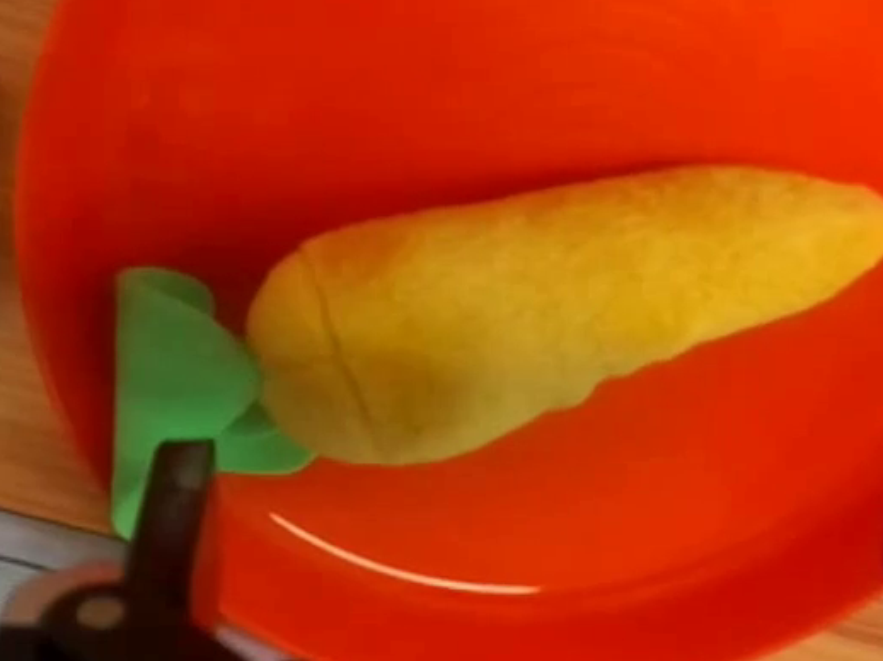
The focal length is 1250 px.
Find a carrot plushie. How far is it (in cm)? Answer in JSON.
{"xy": [444, 321], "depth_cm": 19.4}
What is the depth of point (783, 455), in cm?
23.6
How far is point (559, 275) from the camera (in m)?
0.196
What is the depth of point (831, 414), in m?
0.233
